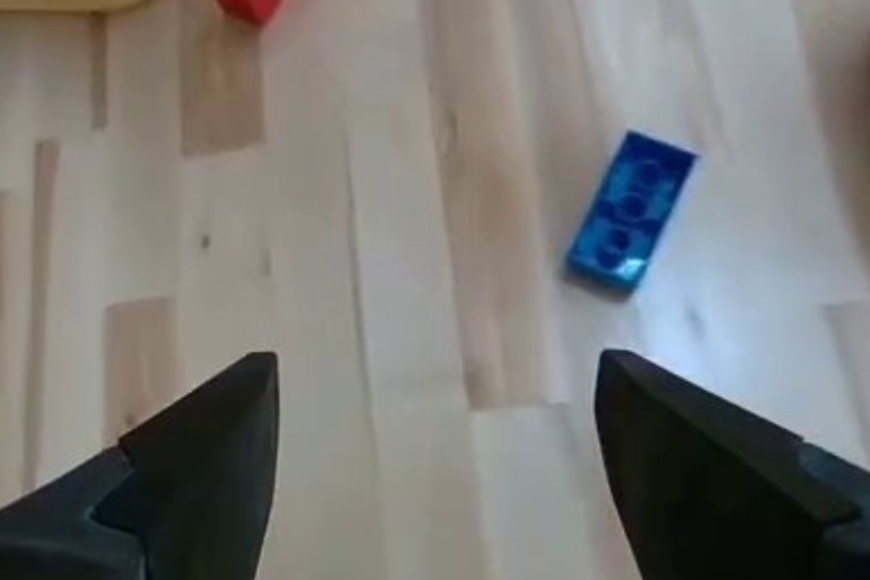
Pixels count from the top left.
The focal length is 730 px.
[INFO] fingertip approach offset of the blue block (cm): 20.4
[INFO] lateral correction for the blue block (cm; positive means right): +9.8
